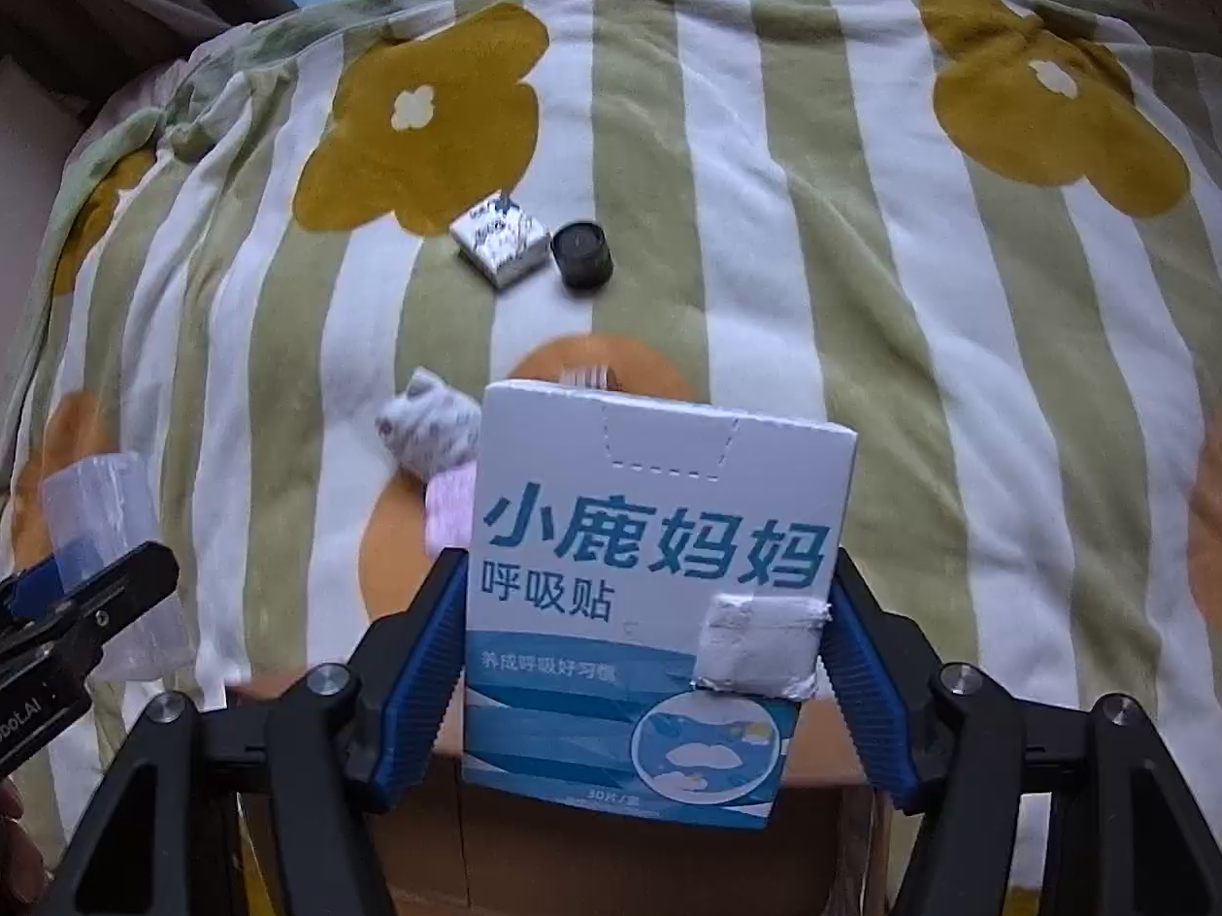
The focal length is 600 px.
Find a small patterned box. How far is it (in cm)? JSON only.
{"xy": [500, 237], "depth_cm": 38.1}
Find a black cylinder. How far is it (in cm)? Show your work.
Pixel: (582, 255)
Edge pixels: (571, 224), (593, 291)
Size in pixels = sqrt((593 - 571)**2 + (291 - 224)**2) = 71 px
Real size ~ 4.7 cm
Distance = focal length * real size / size in pixels = 600 * 4.7 / 71 = 39.7 cm
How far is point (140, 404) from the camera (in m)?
0.397
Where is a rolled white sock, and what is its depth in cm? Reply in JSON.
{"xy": [430, 426], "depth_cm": 33.4}
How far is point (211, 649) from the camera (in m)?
0.360
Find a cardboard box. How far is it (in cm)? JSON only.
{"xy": [639, 892], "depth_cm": 26.0}
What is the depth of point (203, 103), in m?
0.499
